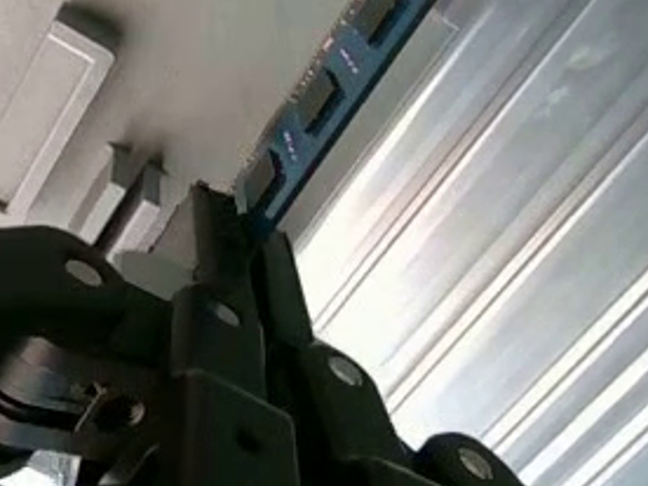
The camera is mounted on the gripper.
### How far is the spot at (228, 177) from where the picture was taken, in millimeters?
264 millimeters

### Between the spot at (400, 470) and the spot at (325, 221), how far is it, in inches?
6.9 inches

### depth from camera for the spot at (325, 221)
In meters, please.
0.280 meters

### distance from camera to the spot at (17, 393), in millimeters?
110 millimeters

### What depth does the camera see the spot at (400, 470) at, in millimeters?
107 millimeters

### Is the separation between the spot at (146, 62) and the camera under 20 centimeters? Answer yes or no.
no

